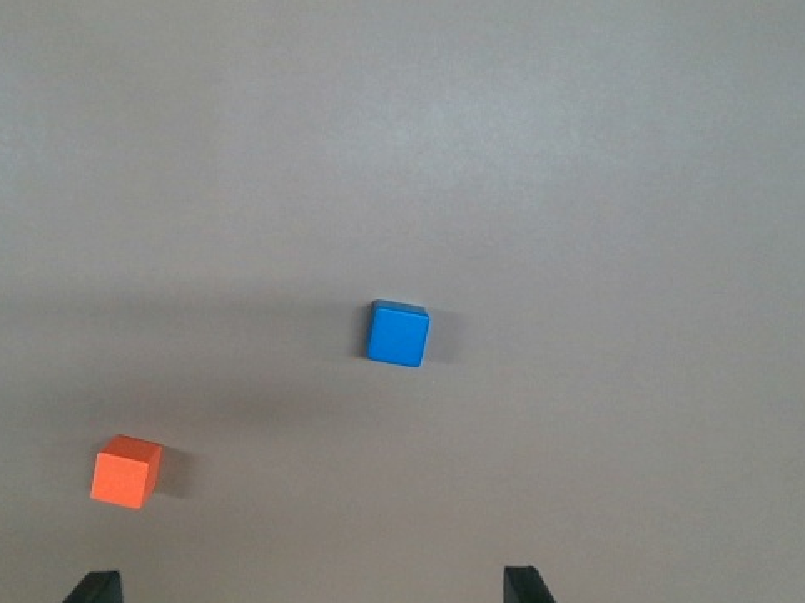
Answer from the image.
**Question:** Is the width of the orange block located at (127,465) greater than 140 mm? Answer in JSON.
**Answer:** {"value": false}

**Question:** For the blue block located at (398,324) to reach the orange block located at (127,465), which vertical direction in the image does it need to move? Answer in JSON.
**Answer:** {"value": "down"}

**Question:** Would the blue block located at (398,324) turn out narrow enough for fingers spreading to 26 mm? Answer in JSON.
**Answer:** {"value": false}

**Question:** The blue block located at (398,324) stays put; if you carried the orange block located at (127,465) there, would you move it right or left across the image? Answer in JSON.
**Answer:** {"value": "right"}

